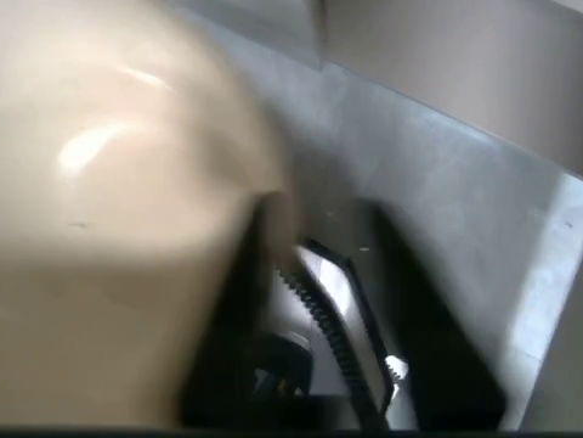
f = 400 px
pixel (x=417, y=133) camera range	56.9 cm.
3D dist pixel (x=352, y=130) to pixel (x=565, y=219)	31.7 cm.
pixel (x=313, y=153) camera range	61.4 cm.
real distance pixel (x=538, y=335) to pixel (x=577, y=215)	17.9 cm.
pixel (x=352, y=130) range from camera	59.4 cm.
